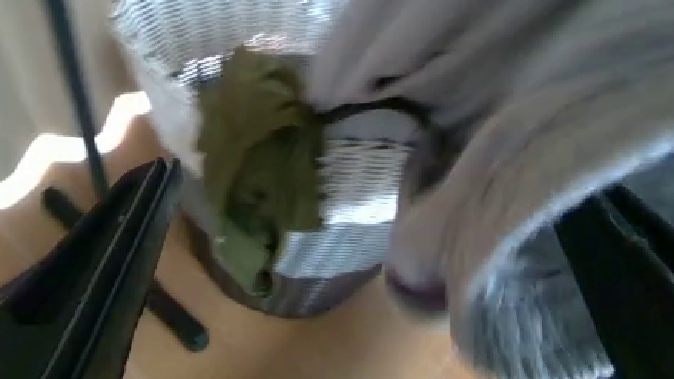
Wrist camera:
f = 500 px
depth from camera for the spot at (297, 36)
In inches, please. 29.8 inches from the camera.
Which is the far one, the spot at (188, 128) or the spot at (633, 370)? I think the spot at (188, 128).
Roughly how far is the spot at (8, 39) from the spot at (596, 264) in the actual scene? In inches, please. The distance is about 33.4 inches.
Nearer to camera: the spot at (636, 253), or the spot at (8, 39)? The nearer one is the spot at (636, 253).
Can you measure the spot at (636, 253) to the spot at (188, 128)? In inches, please. Just about 18.6 inches.
Depth estimate for the spot at (122, 295), please. In inches, please. Its depth is about 4.8 inches.
